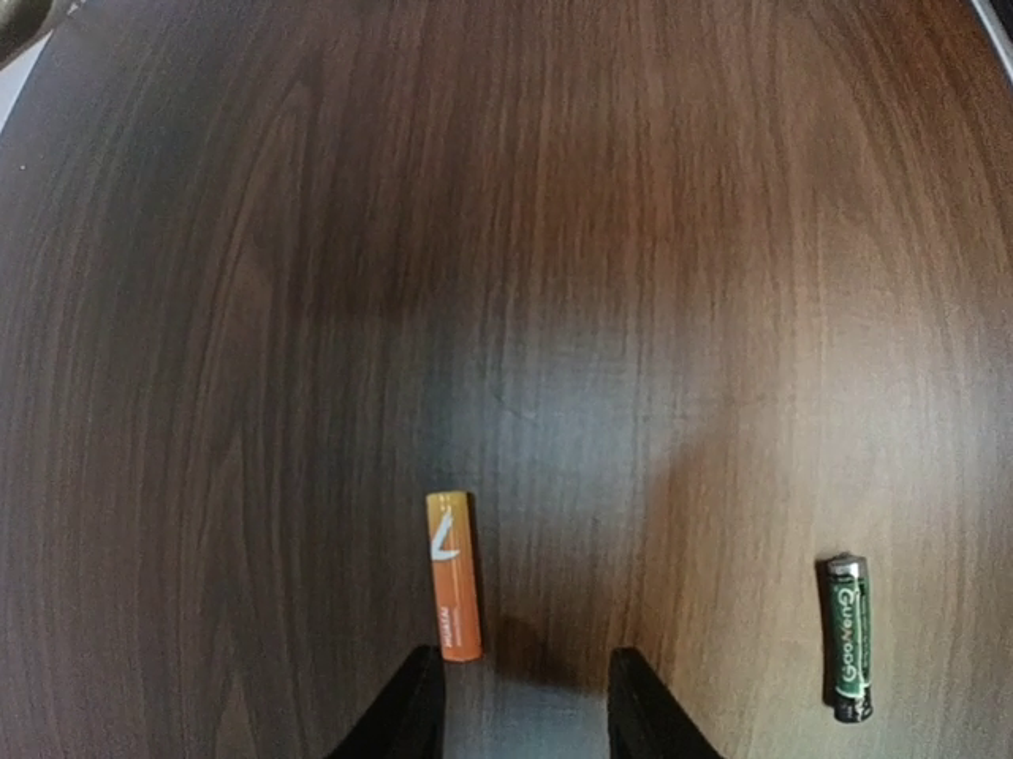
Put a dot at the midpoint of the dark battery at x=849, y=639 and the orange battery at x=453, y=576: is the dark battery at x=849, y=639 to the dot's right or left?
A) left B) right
B
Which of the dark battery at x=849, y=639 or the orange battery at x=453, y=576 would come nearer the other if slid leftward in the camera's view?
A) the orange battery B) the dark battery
B
